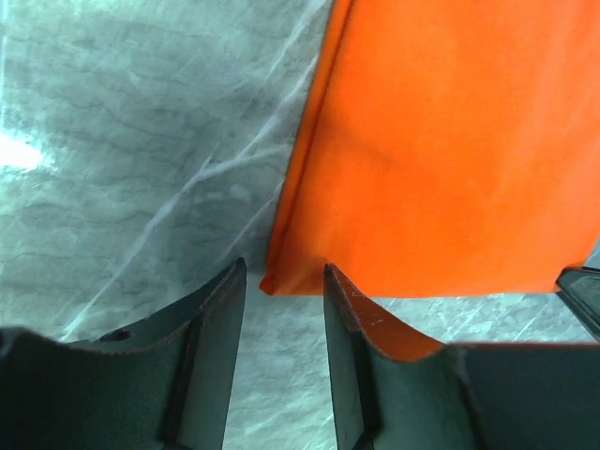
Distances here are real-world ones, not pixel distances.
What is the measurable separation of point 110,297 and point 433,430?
0.416 ft

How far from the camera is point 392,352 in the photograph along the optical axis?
67mm

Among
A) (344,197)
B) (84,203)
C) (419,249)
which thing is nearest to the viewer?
(84,203)

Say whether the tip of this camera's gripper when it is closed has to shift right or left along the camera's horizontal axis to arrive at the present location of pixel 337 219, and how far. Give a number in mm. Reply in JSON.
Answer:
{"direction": "right", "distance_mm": 22}

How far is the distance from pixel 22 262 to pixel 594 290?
0.981 feet

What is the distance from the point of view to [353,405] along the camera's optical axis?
6.9cm

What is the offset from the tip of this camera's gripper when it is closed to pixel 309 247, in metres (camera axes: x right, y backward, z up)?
(0.011, -0.007, 0.009)

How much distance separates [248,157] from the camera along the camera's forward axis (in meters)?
0.14

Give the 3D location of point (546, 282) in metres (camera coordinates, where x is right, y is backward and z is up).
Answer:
(0.164, -0.241, -0.037)

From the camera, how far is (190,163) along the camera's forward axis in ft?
0.42

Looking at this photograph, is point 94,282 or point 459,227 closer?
point 94,282

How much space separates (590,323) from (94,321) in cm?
31.2

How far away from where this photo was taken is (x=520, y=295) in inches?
10.67

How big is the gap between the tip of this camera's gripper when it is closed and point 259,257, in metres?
0.01

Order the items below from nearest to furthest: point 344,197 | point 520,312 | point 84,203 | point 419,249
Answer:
point 84,203 < point 344,197 < point 419,249 < point 520,312

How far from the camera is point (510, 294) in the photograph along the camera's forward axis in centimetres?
26.3

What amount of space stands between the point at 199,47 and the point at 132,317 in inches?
3.97

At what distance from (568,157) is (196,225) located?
0.20m

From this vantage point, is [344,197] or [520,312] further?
[520,312]

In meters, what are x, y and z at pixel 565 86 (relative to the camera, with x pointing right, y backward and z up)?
(0.128, -0.173, 0.067)

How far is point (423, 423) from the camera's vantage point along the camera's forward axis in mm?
42

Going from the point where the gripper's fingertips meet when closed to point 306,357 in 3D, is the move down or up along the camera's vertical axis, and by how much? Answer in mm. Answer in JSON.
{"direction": "down", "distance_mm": 51}

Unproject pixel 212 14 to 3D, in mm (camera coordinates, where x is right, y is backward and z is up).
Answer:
(-26, -111, 65)

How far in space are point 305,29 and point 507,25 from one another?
0.09 m

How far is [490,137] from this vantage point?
0.557 ft

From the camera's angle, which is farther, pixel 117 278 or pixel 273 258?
pixel 273 258

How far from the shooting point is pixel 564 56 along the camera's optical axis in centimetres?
16.5
